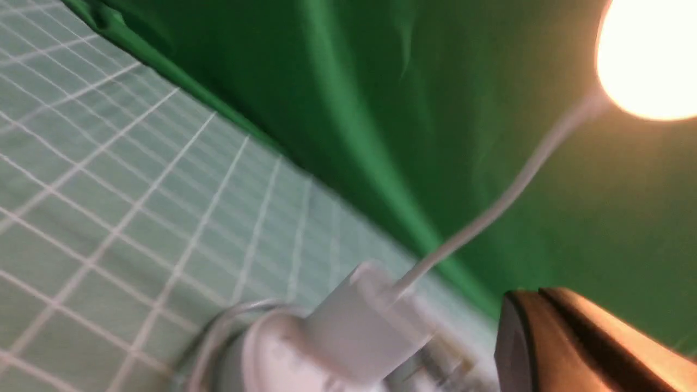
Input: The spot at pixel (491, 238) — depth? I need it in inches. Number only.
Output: 27.5
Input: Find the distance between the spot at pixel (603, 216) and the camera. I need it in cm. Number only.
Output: 66.8
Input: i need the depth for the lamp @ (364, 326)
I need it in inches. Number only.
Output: 12.8
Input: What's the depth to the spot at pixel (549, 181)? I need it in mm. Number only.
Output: 648
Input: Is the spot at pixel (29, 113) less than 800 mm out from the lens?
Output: yes
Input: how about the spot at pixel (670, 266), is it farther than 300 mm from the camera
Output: yes
